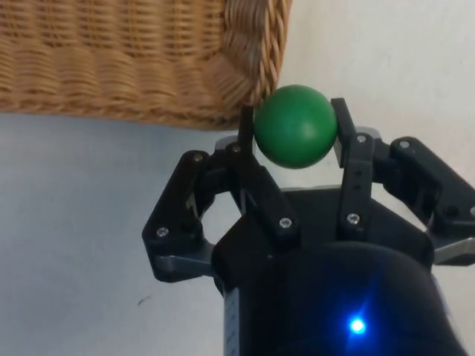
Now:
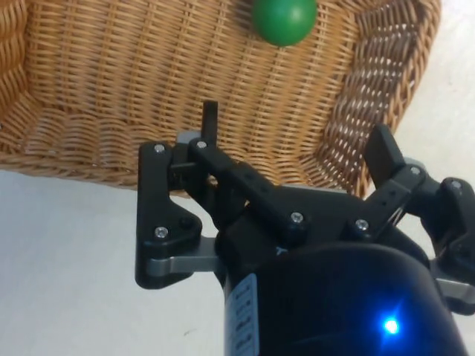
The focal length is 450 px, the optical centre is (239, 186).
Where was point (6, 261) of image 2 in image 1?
out of view
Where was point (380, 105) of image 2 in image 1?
out of view
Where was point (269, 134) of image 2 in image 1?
[154, 29]
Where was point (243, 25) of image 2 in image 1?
out of view
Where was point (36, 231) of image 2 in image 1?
out of view
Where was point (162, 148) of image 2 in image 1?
moved
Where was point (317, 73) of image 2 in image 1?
out of view
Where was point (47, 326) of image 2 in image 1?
out of view
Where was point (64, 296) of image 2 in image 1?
out of view
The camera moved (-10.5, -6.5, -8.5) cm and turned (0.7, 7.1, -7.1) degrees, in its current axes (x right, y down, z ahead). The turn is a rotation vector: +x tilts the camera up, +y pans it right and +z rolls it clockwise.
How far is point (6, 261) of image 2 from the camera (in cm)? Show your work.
Match in image 1: out of view, so can't triangulate
Depth by eye ~ 42.1 cm
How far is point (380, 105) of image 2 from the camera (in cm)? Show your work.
Match in image 1: out of view, so can't triangulate
Depth by eye ~ 34.3 cm
